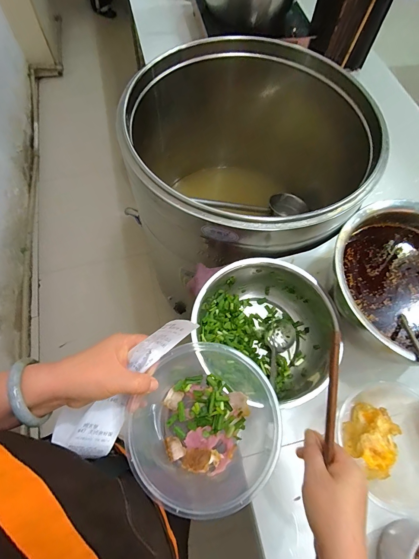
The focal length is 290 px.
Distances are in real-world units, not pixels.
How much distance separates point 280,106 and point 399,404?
89.5cm

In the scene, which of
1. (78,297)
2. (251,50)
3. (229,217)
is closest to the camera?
(229,217)

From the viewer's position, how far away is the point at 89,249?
5.160 ft

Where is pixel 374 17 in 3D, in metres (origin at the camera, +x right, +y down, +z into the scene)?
(0.489, -0.777, 0.871)

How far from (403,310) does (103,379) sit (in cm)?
50.2

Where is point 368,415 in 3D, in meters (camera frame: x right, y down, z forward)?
(0.277, 0.237, 0.513)

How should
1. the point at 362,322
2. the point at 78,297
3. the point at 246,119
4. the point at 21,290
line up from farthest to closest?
the point at 78,297 > the point at 21,290 > the point at 246,119 > the point at 362,322

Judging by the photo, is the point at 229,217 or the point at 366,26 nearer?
the point at 229,217

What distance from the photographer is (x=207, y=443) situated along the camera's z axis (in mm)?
397

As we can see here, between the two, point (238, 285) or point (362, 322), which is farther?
point (238, 285)

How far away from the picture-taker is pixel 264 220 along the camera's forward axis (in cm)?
57.8

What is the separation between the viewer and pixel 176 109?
3.057 ft

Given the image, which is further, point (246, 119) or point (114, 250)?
point (114, 250)

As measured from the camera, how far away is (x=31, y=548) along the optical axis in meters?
0.183

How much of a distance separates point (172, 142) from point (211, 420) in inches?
35.58

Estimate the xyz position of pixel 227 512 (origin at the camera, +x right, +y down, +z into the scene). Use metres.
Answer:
(0.018, 0.228, 0.288)

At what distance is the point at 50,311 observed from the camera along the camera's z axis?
143.4cm

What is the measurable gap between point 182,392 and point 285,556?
29.7cm

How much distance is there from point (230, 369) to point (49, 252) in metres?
1.408

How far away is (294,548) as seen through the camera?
0.451 m

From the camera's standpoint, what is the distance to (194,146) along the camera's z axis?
1027 mm

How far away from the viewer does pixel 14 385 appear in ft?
0.962

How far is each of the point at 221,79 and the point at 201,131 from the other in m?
0.158
